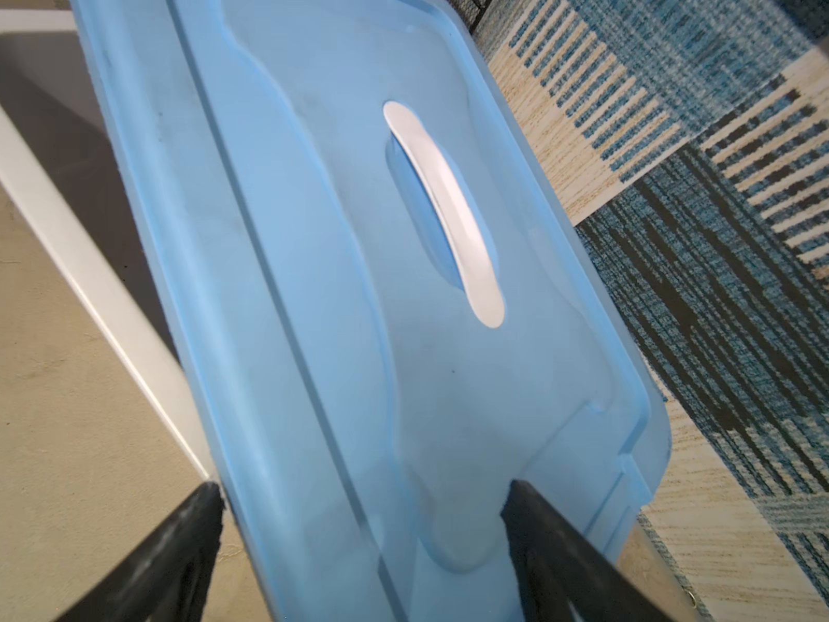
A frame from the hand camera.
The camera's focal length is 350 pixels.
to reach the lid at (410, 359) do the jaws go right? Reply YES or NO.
YES
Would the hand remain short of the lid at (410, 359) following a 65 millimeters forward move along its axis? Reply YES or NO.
NO
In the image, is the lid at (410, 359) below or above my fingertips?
above
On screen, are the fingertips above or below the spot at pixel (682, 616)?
above
